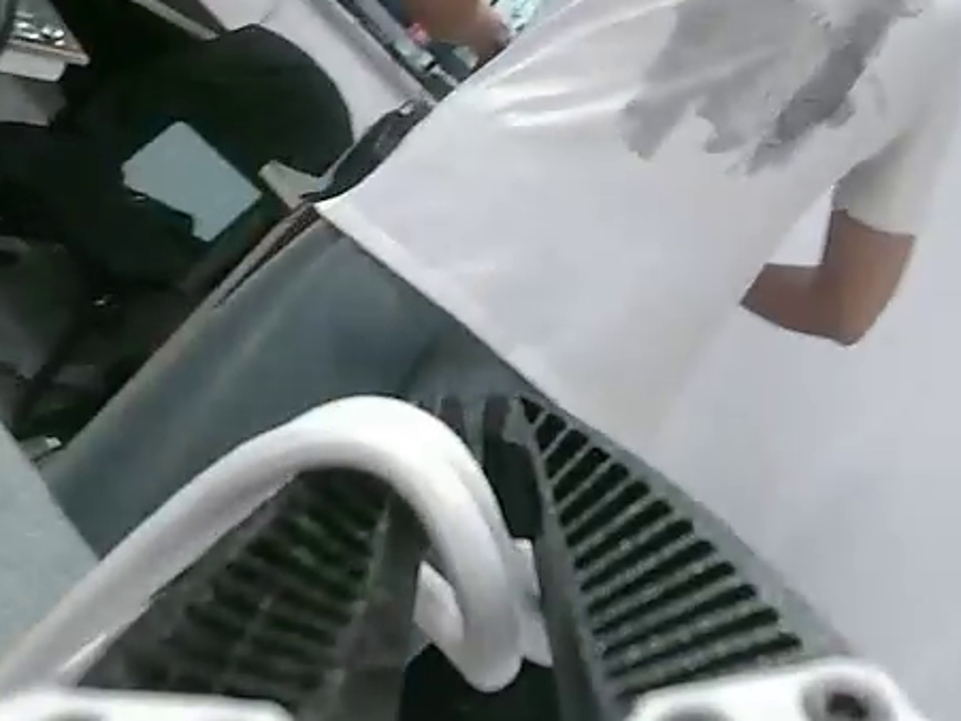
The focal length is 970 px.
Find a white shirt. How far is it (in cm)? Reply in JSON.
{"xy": [744, 50], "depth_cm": 89.4}
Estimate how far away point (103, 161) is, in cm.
181.5
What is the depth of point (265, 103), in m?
1.78
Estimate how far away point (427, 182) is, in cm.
91.3
